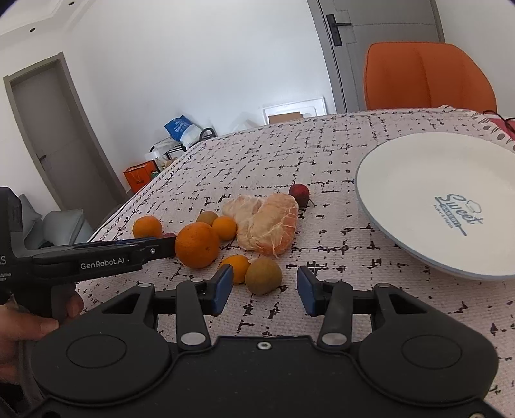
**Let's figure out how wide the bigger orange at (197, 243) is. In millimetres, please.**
About 40 millimeters.

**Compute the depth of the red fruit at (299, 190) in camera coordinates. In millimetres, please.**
About 237 millimeters.

